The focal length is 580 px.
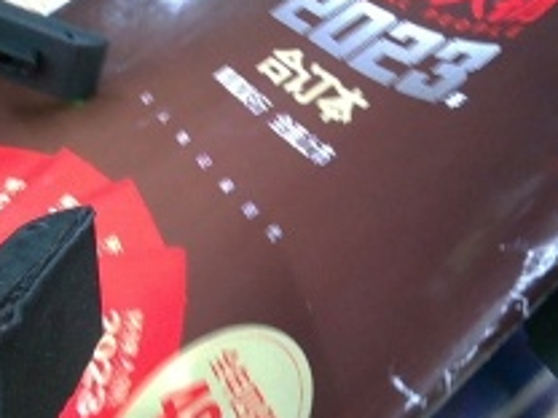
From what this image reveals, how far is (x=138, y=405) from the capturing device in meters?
0.125

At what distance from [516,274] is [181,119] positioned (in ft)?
0.366

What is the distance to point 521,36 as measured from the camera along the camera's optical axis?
5.84 inches

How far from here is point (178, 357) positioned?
129 millimetres

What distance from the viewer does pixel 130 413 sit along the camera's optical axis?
0.125 m

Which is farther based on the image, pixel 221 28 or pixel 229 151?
pixel 221 28

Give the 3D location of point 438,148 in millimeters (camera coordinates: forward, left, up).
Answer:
(140, -38, 14)

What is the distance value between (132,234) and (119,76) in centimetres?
6.3

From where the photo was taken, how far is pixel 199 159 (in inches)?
6.29

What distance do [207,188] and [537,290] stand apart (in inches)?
3.58

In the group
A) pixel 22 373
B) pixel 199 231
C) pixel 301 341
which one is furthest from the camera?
pixel 199 231

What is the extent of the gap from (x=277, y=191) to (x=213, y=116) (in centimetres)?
3.6

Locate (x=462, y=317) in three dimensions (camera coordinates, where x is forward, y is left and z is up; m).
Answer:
(0.088, -0.027, -0.016)

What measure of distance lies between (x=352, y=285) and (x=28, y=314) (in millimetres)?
72

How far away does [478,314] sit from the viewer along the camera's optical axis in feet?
0.280

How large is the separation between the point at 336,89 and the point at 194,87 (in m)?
0.045

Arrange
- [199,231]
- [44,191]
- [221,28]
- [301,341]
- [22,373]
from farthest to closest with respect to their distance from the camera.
[221,28] → [44,191] → [199,231] → [301,341] → [22,373]

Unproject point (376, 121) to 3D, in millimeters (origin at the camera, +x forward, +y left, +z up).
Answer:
(150, -25, 22)

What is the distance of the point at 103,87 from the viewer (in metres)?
0.186

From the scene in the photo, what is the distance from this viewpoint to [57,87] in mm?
178

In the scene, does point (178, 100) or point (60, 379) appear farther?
point (178, 100)

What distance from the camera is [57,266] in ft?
0.256

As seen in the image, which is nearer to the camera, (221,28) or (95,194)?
(95,194)
